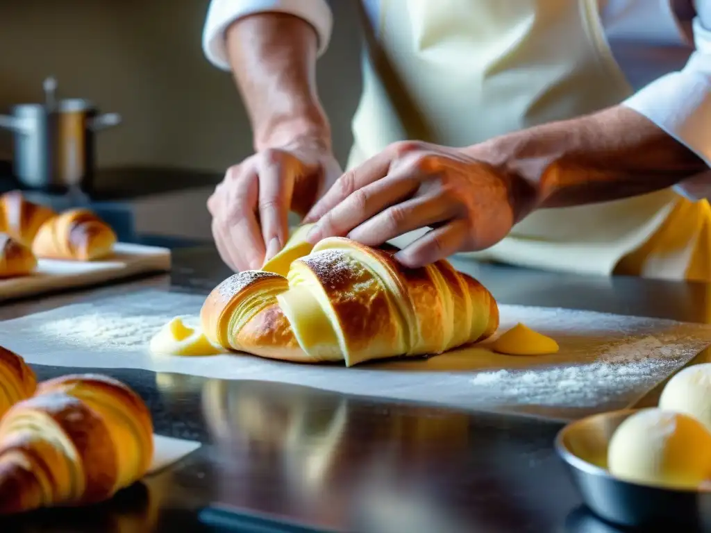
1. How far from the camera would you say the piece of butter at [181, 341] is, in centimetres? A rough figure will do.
102 cm
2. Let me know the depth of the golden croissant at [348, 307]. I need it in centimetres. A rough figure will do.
98 cm
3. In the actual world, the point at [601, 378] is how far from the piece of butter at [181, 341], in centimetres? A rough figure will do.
28 cm
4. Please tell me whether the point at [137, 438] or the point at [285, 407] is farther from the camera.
The point at [285, 407]
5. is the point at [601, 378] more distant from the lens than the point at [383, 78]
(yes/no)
No
